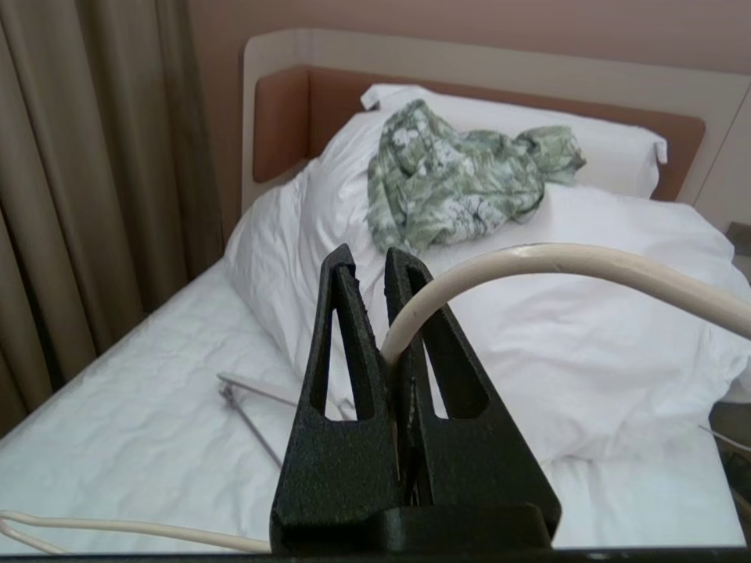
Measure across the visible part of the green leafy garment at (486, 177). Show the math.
Real size: about 40.0 cm
Edge pixels: (368, 174), (572, 180)
Size in the image = sqrt((572 - 368)^2 + (180 - 174)^2) = 204 px
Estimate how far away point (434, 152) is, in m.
0.93
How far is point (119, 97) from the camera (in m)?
1.66
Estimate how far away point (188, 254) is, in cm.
211.9
